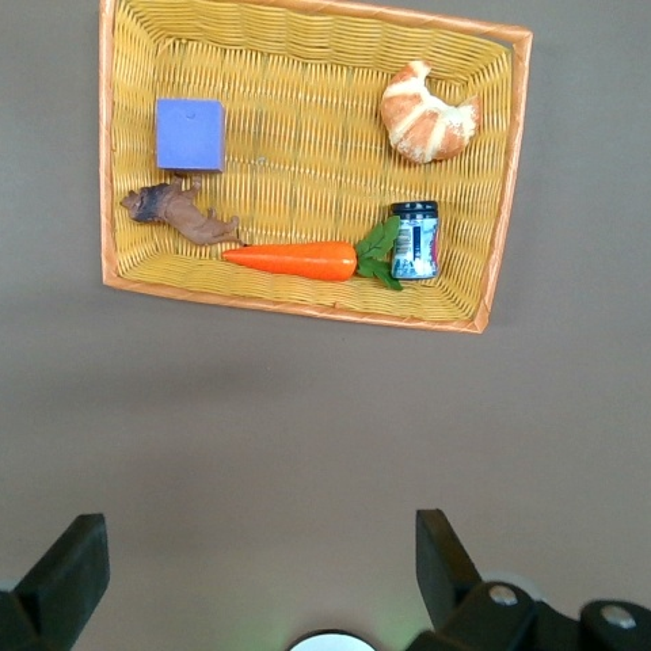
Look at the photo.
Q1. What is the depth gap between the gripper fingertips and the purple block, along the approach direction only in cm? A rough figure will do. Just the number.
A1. 36

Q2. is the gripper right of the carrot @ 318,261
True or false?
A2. False.

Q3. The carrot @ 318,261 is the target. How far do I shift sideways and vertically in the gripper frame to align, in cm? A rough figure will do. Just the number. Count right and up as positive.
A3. 3, 8

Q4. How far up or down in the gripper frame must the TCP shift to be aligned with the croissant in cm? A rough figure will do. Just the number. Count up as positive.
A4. 21

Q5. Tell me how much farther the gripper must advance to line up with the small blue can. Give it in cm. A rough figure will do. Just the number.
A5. 38

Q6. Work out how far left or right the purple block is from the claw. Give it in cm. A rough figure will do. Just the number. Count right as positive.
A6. -9

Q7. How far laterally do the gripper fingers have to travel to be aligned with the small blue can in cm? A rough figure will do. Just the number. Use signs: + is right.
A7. 13

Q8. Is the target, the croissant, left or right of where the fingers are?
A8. right

